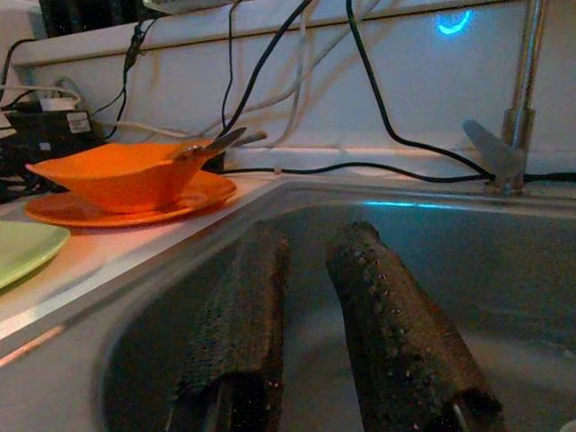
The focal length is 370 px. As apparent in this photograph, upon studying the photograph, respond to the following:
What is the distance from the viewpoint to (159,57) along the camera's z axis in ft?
1.863

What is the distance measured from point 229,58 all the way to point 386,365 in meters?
0.522

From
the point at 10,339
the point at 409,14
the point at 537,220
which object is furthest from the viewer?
the point at 409,14

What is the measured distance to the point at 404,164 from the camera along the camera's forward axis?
454 millimetres

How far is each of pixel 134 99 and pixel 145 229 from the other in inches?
14.32

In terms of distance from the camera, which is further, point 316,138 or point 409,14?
point 316,138

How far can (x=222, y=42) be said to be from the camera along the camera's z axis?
0.508 meters

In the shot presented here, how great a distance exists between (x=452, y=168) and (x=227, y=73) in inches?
13.16

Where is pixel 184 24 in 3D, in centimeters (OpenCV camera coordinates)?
(-14.9, -27.2, 51.6)

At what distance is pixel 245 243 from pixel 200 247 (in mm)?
229

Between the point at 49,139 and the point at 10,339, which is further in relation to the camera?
the point at 49,139

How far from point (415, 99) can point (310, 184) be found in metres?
0.161

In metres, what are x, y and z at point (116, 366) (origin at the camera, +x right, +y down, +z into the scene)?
(-0.091, 0.082, 0.189)

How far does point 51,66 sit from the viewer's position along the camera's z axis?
69.7 centimetres

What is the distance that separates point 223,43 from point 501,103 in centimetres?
36.7

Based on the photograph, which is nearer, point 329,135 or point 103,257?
point 103,257

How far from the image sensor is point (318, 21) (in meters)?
0.438

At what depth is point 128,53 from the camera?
525mm

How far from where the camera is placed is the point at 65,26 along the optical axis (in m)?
0.683

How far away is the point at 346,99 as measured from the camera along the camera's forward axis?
0.464 meters

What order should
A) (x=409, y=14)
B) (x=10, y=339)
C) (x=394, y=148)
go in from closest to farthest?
(x=10, y=339), (x=409, y=14), (x=394, y=148)

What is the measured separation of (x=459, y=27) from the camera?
0.384m

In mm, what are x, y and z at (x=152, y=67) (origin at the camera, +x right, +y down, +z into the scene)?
(-221, -235, 581)
